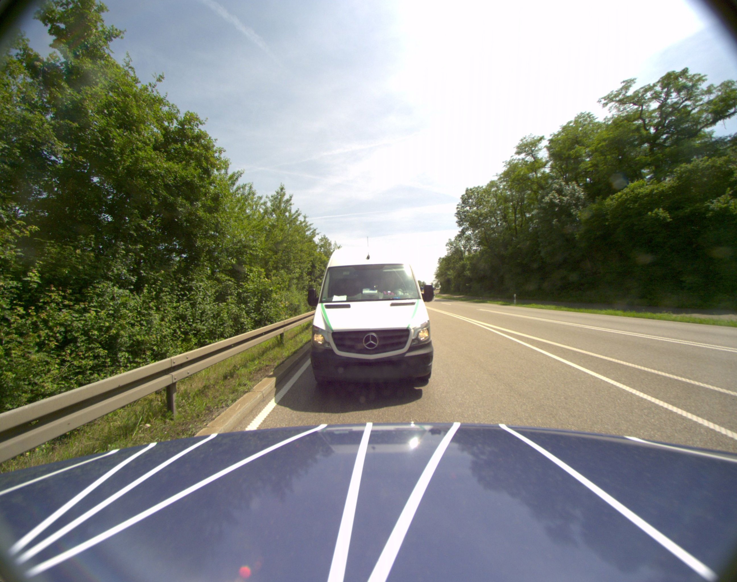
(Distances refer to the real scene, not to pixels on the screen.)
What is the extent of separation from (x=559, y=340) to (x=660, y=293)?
17.5m

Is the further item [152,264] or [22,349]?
[152,264]

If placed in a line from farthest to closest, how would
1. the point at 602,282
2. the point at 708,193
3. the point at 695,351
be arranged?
1. the point at 602,282
2. the point at 708,193
3. the point at 695,351

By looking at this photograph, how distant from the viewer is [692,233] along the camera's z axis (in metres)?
16.2

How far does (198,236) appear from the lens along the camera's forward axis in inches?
299

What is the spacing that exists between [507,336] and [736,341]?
5711mm

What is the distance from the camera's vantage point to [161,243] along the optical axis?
6490 mm

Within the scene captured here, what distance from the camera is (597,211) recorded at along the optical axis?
20187mm

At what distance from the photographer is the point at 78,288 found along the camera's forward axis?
4.39 metres

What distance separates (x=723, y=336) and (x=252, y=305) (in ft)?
50.1

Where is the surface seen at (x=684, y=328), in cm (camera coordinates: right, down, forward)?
(1143, 124, 941)

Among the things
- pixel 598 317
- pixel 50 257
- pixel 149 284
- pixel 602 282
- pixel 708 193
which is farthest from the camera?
pixel 602 282

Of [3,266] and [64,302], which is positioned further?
[64,302]

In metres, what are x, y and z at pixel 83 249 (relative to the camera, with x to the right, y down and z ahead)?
(-5.13, -0.80, 4.63)

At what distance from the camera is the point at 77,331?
14.1ft

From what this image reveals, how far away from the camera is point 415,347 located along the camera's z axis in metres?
3.66

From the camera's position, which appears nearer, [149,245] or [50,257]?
[50,257]

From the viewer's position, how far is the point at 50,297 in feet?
13.8

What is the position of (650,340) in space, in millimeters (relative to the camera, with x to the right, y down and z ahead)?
(8193, 1362, 7548)

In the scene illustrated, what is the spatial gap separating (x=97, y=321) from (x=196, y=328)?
2811 millimetres

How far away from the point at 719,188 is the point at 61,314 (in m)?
31.2

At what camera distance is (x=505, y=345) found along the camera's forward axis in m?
7.60

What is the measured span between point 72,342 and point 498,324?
13137 mm
